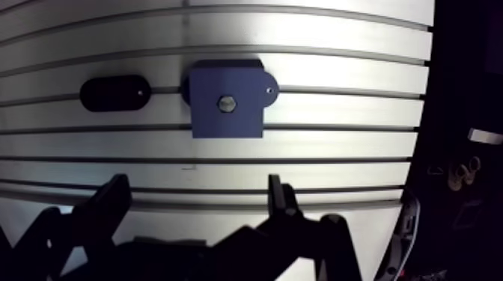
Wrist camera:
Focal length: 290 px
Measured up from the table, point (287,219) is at 252 mm.
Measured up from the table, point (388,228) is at 15 mm.
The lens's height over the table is 347 mm.
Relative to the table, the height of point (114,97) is 17 mm.
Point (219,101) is 69 mm above the table.
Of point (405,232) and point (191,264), point (405,232) is lower.
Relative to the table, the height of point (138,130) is 0 mm.
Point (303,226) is 253 mm above the table.
